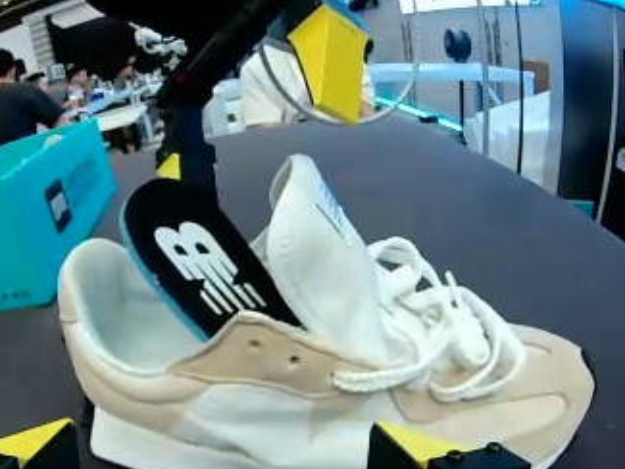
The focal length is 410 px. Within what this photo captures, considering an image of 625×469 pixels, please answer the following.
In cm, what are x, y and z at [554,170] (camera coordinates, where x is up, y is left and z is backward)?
(34.2, -123.5, -177.1)

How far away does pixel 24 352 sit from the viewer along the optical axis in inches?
10.84

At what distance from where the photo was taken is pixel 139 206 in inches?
6.10

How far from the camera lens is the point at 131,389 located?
148 mm

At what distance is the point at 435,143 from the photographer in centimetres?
75.6

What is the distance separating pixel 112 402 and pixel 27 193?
0.946 ft

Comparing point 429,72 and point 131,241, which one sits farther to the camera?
point 429,72

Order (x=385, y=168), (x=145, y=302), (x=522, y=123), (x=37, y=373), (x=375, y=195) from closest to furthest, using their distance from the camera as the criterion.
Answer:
1. (x=145, y=302)
2. (x=37, y=373)
3. (x=375, y=195)
4. (x=385, y=168)
5. (x=522, y=123)

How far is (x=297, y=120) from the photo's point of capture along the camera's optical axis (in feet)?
4.934

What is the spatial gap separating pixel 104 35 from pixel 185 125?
7.321m

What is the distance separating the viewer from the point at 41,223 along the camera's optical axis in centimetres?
35.2

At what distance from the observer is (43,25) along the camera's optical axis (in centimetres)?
547.3

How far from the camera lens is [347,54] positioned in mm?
141

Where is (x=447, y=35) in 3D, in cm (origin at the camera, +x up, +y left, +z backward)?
(181.0, -130.7, -328.5)

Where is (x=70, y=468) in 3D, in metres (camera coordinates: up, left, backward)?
(-0.061, 0.061, -0.079)

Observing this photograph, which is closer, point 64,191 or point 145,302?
point 145,302

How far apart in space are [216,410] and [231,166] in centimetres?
59.9

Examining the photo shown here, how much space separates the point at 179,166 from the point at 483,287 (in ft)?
0.888

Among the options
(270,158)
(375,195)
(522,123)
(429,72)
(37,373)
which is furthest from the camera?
(429,72)

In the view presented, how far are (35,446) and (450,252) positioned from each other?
0.382 meters

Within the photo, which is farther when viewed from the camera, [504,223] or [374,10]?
[374,10]

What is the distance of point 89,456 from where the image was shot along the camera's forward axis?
191mm

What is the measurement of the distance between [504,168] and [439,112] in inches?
162.49
